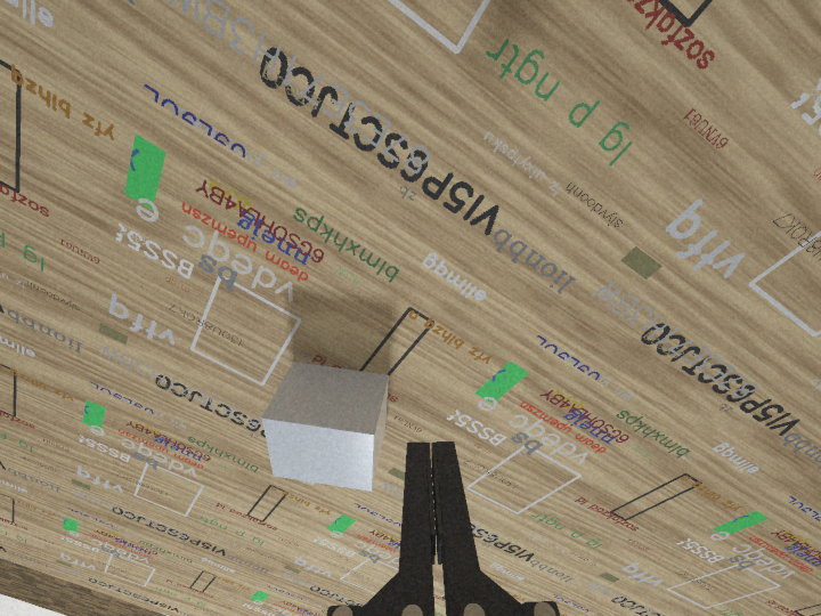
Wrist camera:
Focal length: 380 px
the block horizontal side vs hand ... left
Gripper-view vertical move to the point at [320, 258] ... up
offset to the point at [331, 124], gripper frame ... left by 1.6 inches, up by 4.0 inches, forward by 3.6 inches
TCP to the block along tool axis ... 2.4 inches
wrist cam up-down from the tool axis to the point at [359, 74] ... up by 4.7 inches
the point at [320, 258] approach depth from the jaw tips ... 3.9 inches
